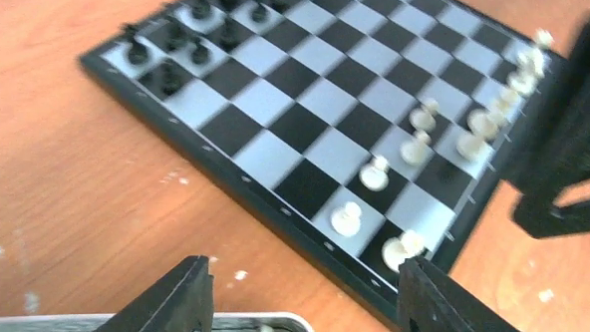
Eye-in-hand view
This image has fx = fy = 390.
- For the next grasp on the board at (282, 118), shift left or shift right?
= left
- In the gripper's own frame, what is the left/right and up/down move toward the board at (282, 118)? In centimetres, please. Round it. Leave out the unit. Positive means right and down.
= [-2, 3]
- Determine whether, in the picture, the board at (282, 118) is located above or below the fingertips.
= above
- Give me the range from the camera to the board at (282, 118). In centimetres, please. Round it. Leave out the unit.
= 27
